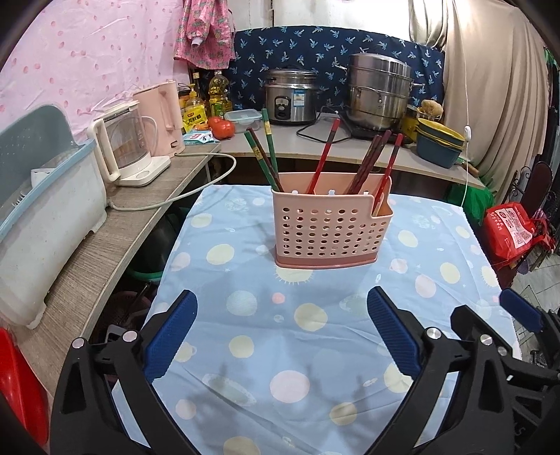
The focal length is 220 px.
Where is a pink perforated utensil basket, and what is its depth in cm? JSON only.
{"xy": [330, 227], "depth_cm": 30.2}
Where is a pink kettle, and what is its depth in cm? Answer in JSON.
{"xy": [161, 118], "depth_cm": 50.4}
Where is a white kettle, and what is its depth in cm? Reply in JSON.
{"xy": [122, 154], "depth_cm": 42.7}
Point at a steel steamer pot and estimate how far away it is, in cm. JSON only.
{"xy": [378, 90], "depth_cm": 62.9}
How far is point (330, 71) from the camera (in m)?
0.904
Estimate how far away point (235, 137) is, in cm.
77.8
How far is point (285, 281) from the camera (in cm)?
34.0
